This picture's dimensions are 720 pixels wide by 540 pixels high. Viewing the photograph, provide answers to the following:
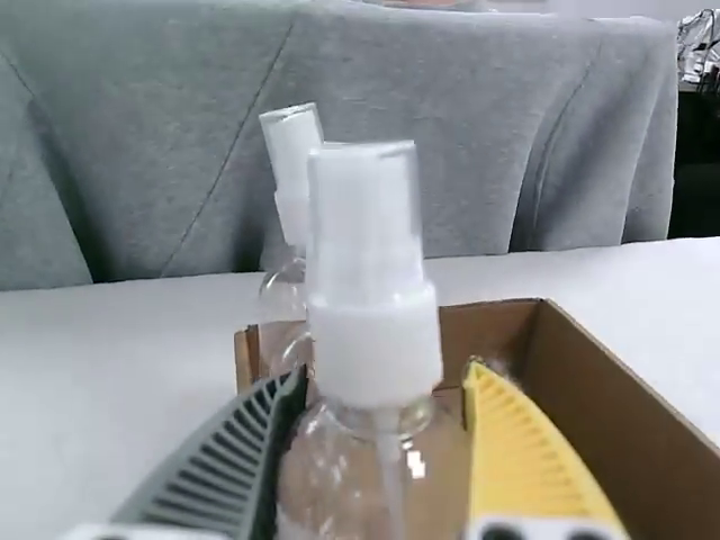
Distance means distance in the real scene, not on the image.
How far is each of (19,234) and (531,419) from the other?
1.146 feet

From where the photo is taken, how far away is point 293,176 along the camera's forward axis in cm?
16.2

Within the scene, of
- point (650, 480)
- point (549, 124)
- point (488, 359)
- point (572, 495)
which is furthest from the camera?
point (549, 124)

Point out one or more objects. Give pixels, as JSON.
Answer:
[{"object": "upright clear bottle", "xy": [366, 451]}]

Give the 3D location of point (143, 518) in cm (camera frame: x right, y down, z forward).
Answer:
(-3.3, 3.8, 7.8)

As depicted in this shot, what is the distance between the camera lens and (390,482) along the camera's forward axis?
0.09 m

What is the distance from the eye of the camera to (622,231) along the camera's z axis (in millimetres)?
436

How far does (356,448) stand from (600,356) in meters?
0.17

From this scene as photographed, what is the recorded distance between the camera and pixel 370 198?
0.09 meters

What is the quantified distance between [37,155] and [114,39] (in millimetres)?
90

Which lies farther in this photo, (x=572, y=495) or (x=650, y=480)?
(x=650, y=480)

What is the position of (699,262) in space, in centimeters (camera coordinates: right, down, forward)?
(28.0, -0.7, 42.3)

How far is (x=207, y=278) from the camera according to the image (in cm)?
37.5

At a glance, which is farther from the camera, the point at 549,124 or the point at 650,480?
the point at 549,124

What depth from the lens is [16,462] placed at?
0.23m

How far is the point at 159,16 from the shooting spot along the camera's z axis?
0.29m

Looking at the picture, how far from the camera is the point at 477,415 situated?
0.337 feet

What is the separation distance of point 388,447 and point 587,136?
1.193ft
